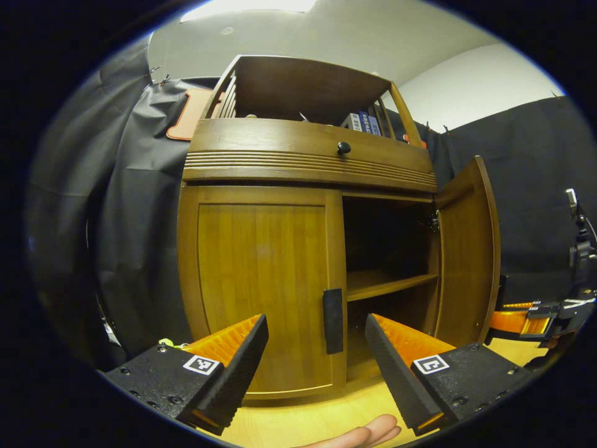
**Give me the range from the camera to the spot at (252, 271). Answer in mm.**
Looks like 277 mm.

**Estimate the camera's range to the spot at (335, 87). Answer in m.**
0.560 m from the camera.

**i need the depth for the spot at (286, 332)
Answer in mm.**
273 mm.

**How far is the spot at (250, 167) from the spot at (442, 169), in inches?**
roughly 47.0 in

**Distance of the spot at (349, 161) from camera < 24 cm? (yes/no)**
No.

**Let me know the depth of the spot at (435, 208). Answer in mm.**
It's about 389 mm away.

